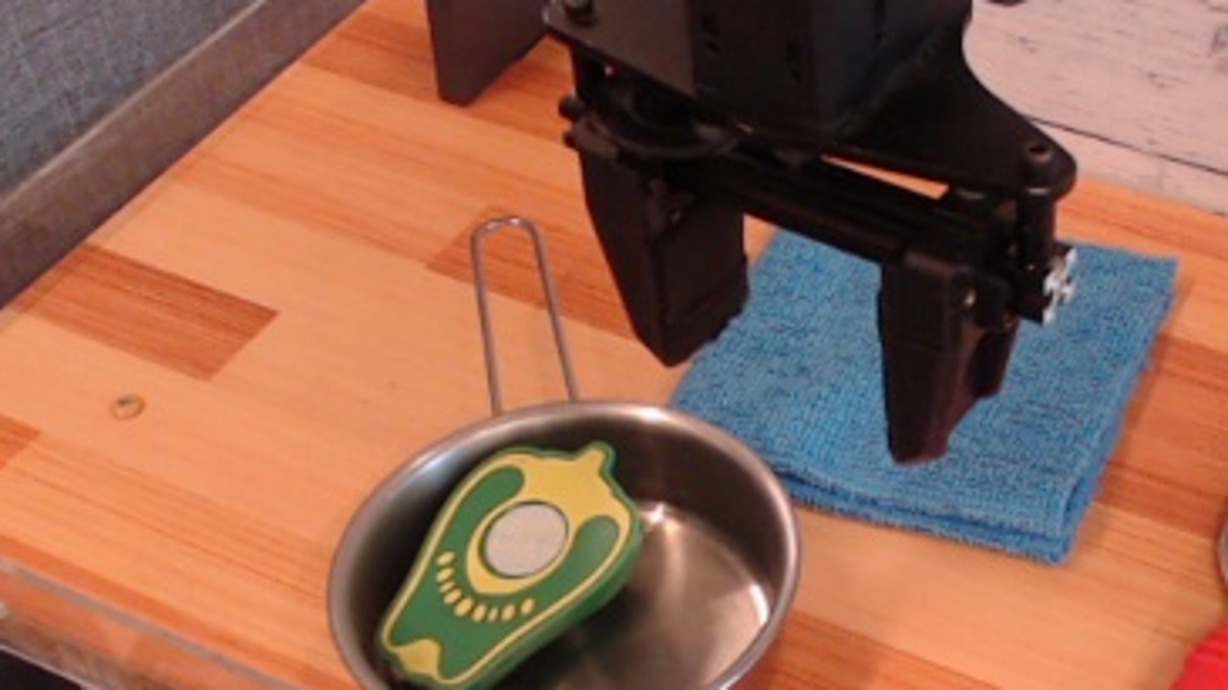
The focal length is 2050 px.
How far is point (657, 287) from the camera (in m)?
0.375
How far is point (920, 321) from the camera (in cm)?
33.7
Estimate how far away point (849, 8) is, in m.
0.317
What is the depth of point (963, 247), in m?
0.329
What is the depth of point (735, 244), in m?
0.393
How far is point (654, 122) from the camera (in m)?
0.362
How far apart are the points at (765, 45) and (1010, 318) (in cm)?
6.9
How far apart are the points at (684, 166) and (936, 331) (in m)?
0.059
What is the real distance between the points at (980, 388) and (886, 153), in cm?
6.4
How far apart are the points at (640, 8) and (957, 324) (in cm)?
8.2
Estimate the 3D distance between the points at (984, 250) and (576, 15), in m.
0.086
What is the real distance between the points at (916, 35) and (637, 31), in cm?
5.0
